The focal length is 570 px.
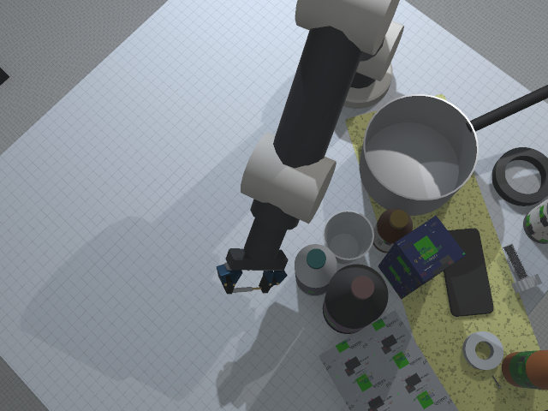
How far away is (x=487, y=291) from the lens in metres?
1.038

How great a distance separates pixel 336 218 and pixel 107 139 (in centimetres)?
50.4

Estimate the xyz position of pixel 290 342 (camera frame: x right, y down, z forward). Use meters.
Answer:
(0.030, 0.250, 1.041)

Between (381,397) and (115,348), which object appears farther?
(115,348)

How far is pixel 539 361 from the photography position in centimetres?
86.6

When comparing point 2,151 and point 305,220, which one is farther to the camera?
point 2,151

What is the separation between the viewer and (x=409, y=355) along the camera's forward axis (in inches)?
39.64

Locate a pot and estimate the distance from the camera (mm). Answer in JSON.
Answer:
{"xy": [425, 150], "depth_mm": 1121}

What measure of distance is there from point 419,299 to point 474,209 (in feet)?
0.669

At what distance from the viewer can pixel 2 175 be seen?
1159 mm

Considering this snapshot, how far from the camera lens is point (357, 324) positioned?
814mm

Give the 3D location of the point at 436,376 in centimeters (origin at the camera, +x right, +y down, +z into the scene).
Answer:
(28.2, 29.7, 99.5)

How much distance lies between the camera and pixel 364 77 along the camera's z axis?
3.575ft

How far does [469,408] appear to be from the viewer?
0.994m

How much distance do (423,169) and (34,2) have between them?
1.556 m

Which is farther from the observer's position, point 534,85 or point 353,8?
point 534,85

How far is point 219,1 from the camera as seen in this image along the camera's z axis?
4.078 feet

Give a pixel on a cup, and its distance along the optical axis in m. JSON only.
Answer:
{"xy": [348, 235], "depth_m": 1.084}

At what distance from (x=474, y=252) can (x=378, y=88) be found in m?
0.363

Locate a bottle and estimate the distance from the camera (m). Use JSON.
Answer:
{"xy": [314, 269], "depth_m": 0.895}
